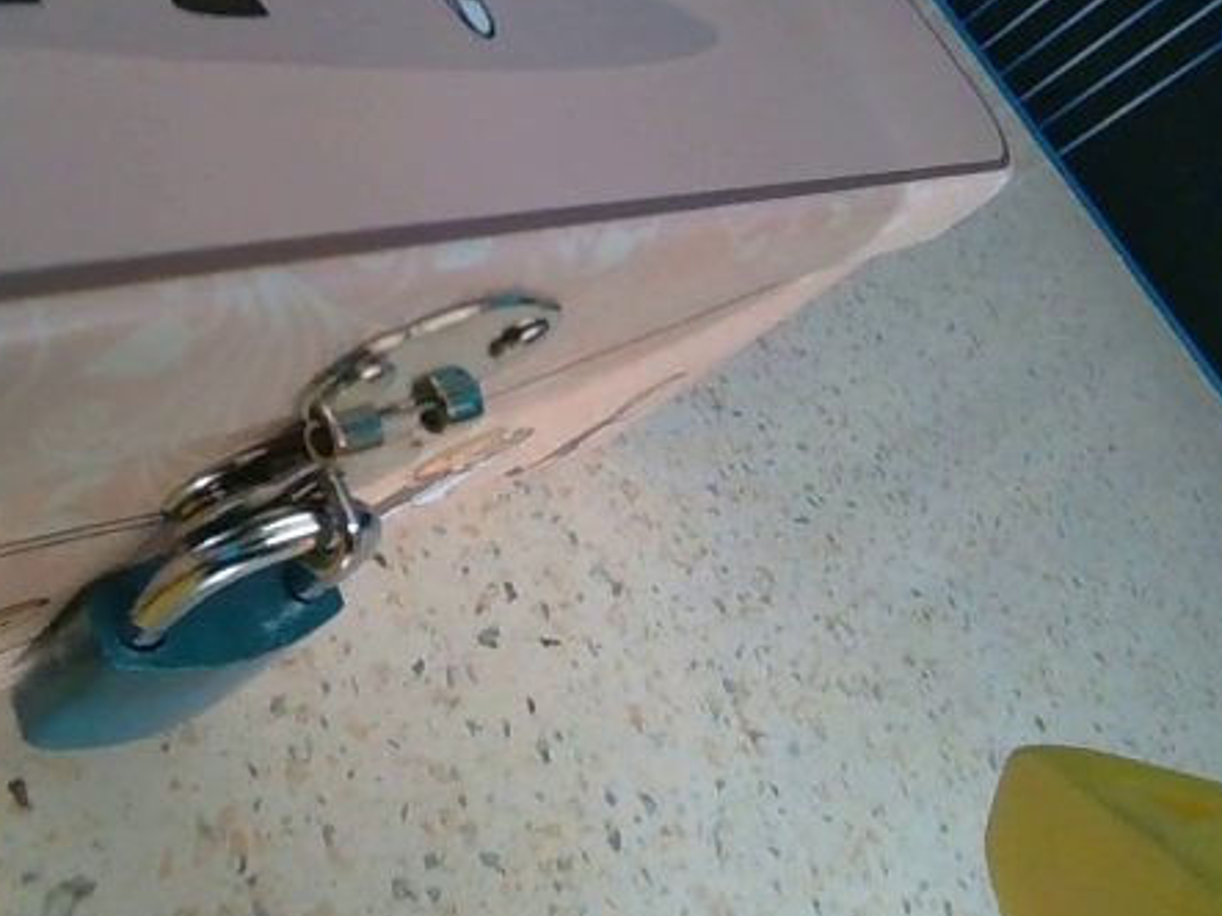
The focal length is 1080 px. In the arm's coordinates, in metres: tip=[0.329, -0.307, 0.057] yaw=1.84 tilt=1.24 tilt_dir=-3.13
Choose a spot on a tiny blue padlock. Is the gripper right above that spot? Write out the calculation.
Tiny blue padlock: pixel (111, 693)
Going straight down, the gripper lands at: (244, 909)
Error right in the image ≈ -0.027 m
Error up in the image ≈ 0.011 m
Image right, in the arm's axes = (cos(yaw), sin(yaw)) = (cos(1.84), sin(1.84)) = (-0.266, 0.964)
Image up, in the arm's axes = (-sin(yaw), cos(yaw)) = (-0.964, -0.266)
Move = error right · image right + error up · image up = -0.027 · (-0.266, 0.964) + 0.011 · (-0.964, -0.266) = (-0.003, -0.029) m
Goal = tip + move = (0.329, -0.307) + (-0.003, -0.029) = (0.326, -0.336) m
Distance to move = √((-0.003)² + (-0.029)²) = 0.029 m
Lined up (within 0.02 m)? 0.029 ≥ 0.02, so no
